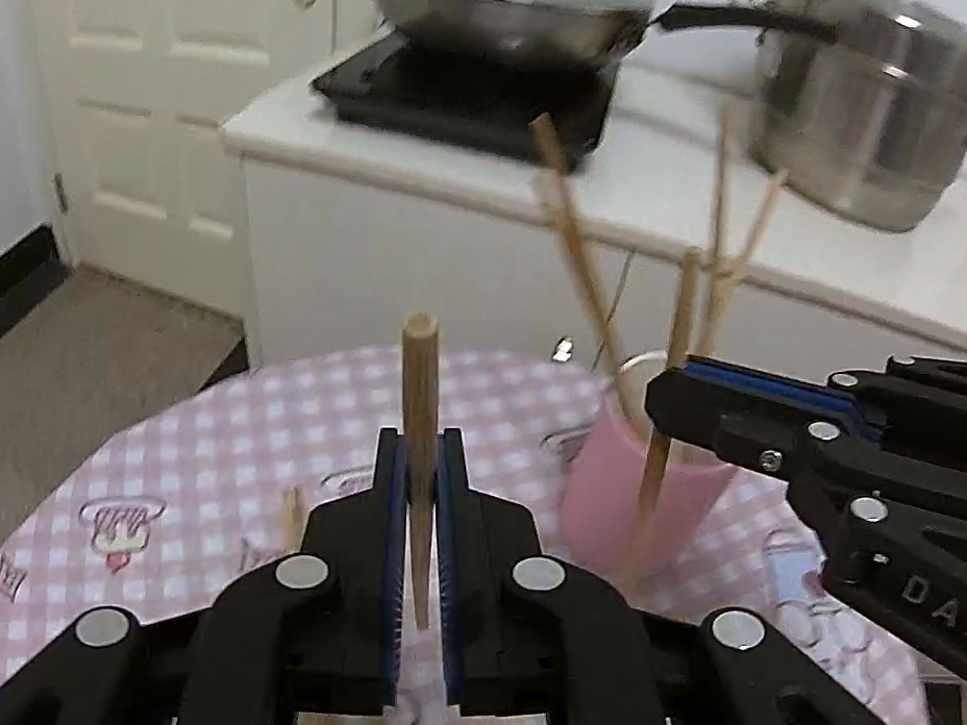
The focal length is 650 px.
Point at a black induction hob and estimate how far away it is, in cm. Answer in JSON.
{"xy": [395, 85], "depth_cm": 61.2}
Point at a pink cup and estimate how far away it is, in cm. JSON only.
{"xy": [603, 480], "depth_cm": 30.2}
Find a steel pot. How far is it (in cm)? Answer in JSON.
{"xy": [511, 9], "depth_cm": 54.1}
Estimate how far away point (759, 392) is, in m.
0.134
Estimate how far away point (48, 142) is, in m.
1.423
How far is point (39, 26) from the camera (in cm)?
122.7
